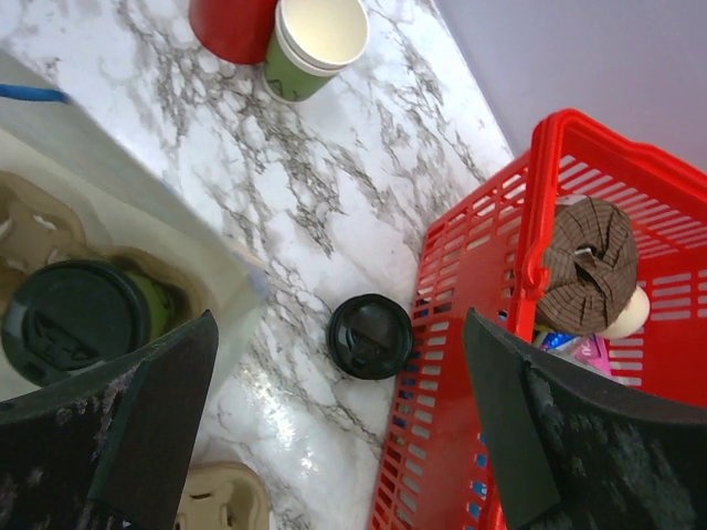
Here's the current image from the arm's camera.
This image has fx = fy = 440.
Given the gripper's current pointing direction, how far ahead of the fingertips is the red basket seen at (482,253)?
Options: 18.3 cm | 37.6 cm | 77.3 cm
18.3 cm
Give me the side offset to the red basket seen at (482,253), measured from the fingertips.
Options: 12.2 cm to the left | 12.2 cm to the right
12.2 cm to the right
